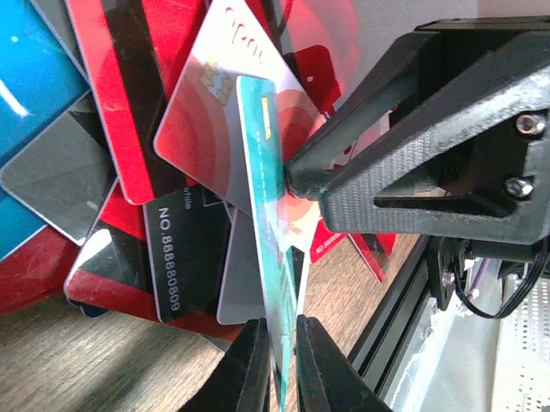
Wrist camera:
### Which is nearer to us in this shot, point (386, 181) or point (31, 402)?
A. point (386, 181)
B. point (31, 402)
B

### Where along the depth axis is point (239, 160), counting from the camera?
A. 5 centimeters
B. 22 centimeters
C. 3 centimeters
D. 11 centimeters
D

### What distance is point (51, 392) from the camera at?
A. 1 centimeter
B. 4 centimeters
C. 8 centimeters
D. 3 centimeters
C

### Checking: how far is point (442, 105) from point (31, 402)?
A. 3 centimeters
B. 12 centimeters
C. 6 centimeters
B

